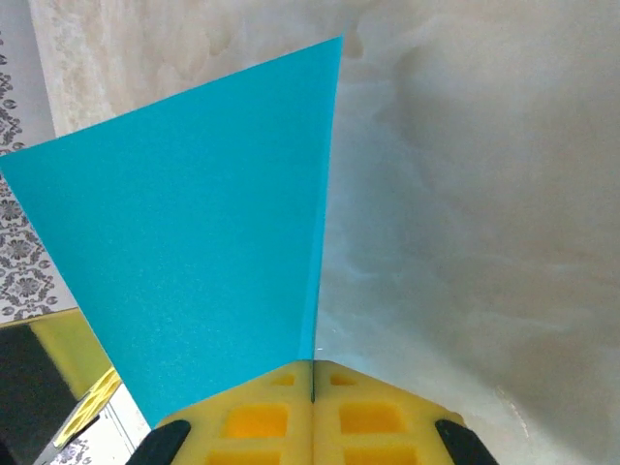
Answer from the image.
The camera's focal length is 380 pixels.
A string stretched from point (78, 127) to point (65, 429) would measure 34.4 cm.
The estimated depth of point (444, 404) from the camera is 10.2 cm.
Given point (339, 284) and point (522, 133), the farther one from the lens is point (339, 284).
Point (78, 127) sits 39.6 cm from the camera.
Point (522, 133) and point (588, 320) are 3.8 cm apart.
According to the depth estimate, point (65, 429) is 15.0 cm from the camera.
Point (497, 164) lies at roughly 8.0 cm from the camera.
